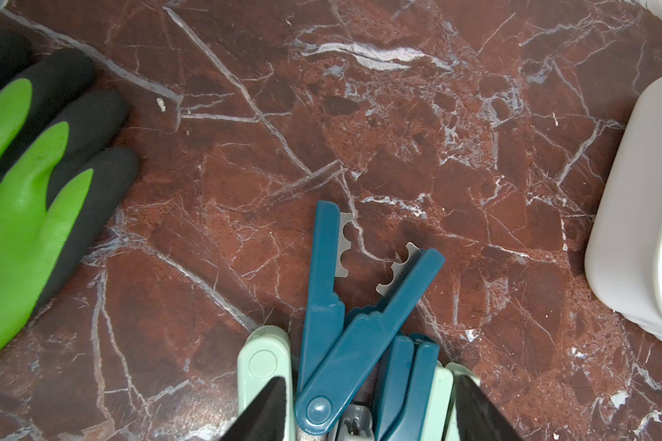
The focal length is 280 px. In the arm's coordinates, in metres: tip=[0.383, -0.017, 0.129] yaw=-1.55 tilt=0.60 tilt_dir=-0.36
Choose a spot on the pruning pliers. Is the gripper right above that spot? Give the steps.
Pruning pliers: at (361, 344)
Spot straight below the gripper: (335, 327)
Gap right in the picture ≈ 0.017 m
Gap up in the picture ≈ -0.010 m
Picture right, in the arm's axes = (cos(yaw), sin(yaw)) = (cos(-1.55), sin(-1.55)) = (0.021, -1.000)
Picture up, in the arm's axes = (-sin(yaw), cos(yaw)) = (1.000, 0.021)
Move = gap right × picture right + gap up × picture up = 0.017 × (0.021, -1.000) + (-0.010) × (1.000, 0.021) = (-0.010, -0.017) m
Target = tip + move = (0.383, -0.017) + (-0.010, -0.017) = (0.373, -0.034) m
Length of the move = √((-0.010)² + (-0.017)²) = 0.01972 m
Lined up (within 0.02 m)? 0.01972 < 0.02, so yes
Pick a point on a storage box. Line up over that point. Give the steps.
Storage box: at (628, 211)
Spot straight below the gripper: (335, 327)
Gap right in the picture ≈ 0.232 m
Gap up in the picture ≈ 0.077 m
Picture right, in the arm's axes = (cos(yaw), sin(yaw)) = (cos(-1.55), sin(-1.55)) = (0.021, -1.000)
Picture up, in the arm's axes = (-sin(yaw), cos(yaw)) = (1.000, 0.021)
Move = gap right × picture right + gap up × picture up = 0.232 × (0.021, -1.000) + 0.077 × (1.000, 0.021) = (0.082, -0.230) m
Target = tip + move = (0.383, -0.017) + (0.082, -0.230) = (0.465, -0.247) m
Length of the move = √(0.082² + (-0.230)²) = 0.244 m
Already lined up (within 0.02 m)? 0.244 ≥ 0.02, so no
